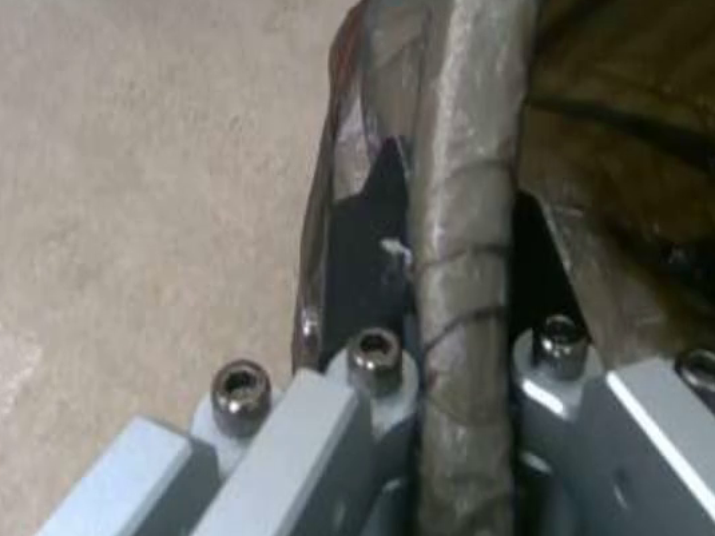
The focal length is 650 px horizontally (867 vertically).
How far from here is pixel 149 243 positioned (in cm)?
48.6

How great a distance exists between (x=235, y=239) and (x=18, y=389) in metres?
0.165

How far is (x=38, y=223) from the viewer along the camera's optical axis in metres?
0.495

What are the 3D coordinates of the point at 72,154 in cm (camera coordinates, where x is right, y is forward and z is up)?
(-23.1, 52.1, 6.8)

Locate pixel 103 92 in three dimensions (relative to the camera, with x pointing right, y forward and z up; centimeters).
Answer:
(-21.6, 54.5, 11.1)

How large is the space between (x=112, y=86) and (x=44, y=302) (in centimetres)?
15.9

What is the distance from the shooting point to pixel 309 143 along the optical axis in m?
0.518

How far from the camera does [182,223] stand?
493mm

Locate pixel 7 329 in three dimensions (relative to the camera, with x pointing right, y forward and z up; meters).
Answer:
(-0.248, 0.459, -0.033)

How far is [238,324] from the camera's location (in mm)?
458

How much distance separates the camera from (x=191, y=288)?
18.50 inches

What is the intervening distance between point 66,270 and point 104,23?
0.646 feet

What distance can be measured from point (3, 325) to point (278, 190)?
8.21 inches

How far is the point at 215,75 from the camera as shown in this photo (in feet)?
1.811

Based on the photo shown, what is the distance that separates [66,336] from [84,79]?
0.614 feet

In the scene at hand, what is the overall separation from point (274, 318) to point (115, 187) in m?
0.158

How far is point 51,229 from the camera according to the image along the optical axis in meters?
0.492

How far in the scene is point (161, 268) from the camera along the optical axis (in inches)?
18.78
